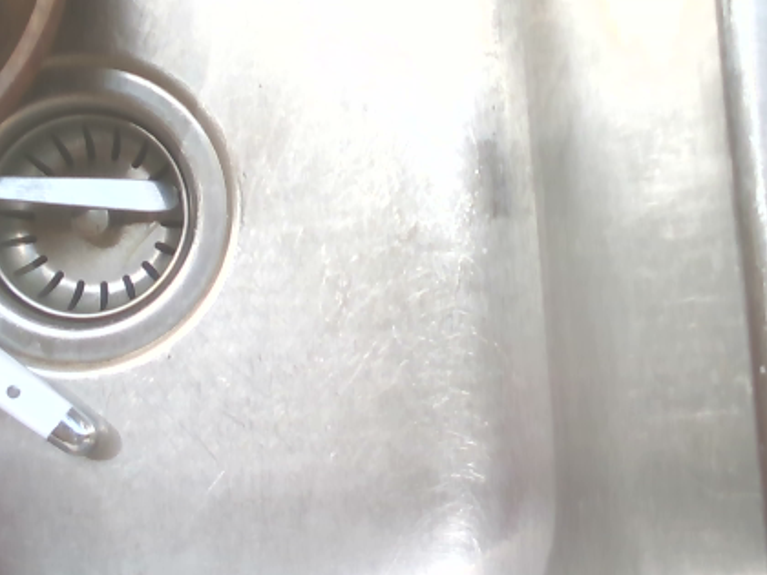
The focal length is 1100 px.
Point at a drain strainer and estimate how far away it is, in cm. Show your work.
Location: (79, 263)
Endpoints: (76, 115), (93, 318)
Size in the image = sqrt((93 - 76)^2 + (318 - 115)^2) = 204 px
Real size ≈ 8.0 cm
Distance = focal length * real size / size in the image = 1100 * 8.0 / 204 = 43.1 cm
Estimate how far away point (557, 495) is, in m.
0.409
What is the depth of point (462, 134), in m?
0.425
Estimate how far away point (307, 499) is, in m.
0.416
